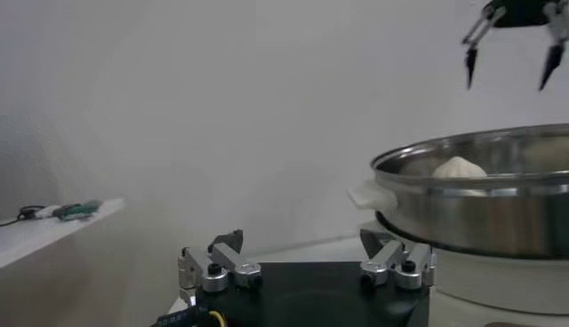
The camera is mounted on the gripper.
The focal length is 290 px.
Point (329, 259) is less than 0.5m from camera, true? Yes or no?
No.
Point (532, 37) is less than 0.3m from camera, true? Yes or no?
No.
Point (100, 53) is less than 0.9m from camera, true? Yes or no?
Yes.
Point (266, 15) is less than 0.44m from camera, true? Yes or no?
No.
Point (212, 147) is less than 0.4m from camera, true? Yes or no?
No.
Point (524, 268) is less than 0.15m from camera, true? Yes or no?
No.
